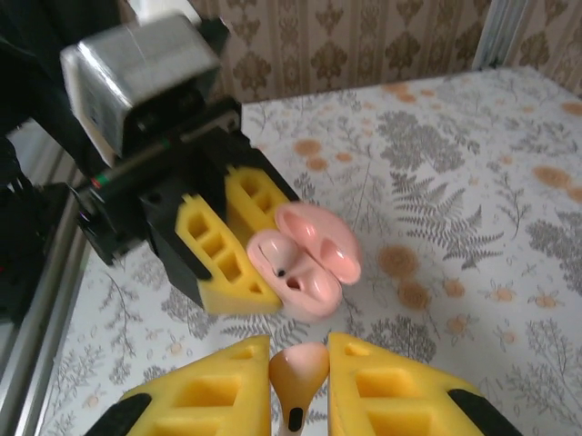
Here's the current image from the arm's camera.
- Give me the direct distance from pixel x=133, y=306 to pixel x=278, y=32. (in centimetres)
- 49.3cm
- Please tell me the depth of pixel x=25, y=369 as seen from the camera. (in centimetres)
- 30.9cm
- Please report how much more distance separates the camera from pixel x=269, y=18 than from pixel x=381, y=322. (in centimetres)
- 26.7cm
- Pixel x=278, y=32 and pixel x=133, y=306: which one is nearer to the camera?
- pixel x=133, y=306
- How far does pixel x=205, y=235 lie from the point of view of this shot in centimetres?
- 15.8cm
- How far would I have to move to get from pixel x=381, y=322 to pixel x=205, y=235 in a straight line in centimetres?
- 21.2cm
